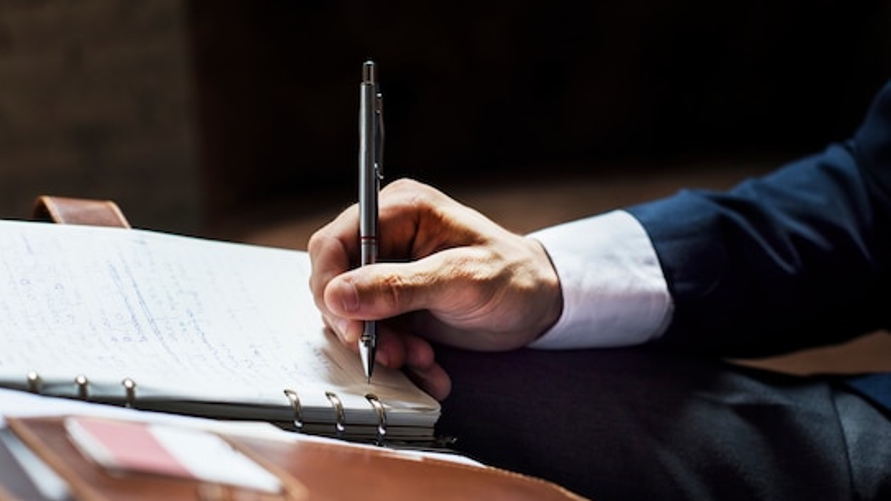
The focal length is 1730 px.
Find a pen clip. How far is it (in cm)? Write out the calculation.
Position in the image: (378, 133)
Edges: (378, 86), (380, 179)
Apparent size = √((380 − 378)² + (179 − 86)²) = 93 px
Real size ≈ 4.2 cm
Distance = focal length × real size / apparent size = 1730 × 4.2 / 93 = 78.1 cm
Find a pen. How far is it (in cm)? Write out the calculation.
Position in the image: (369, 193)
Edges: (369, 61), (369, 380)
Apparent size = 380 − 61 = 319 px
Real size ≈ 13.6 cm
Distance = focal length × real size / apparent size = 1730 × 13.6 / 319 = 73.8 cm
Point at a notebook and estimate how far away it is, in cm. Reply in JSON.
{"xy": [142, 327], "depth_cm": 70.0}
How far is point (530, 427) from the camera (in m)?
0.76
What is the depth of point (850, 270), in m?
0.86
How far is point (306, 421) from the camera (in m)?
0.68
